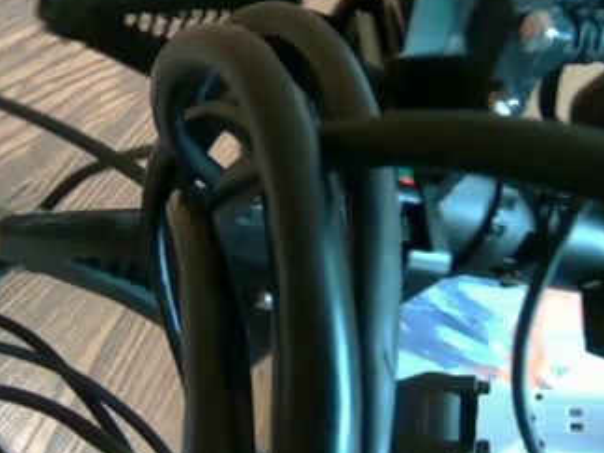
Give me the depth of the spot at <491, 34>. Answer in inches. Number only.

5.0

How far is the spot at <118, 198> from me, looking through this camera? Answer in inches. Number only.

15.2

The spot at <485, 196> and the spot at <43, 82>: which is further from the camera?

spot at <43, 82>

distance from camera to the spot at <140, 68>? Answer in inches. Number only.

7.7

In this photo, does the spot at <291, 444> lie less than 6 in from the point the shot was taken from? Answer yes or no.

Yes.

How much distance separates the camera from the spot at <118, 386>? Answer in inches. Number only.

14.3

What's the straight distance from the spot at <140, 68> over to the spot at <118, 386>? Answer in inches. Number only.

9.1

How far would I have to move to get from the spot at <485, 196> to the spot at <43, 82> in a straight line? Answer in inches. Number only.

10.6

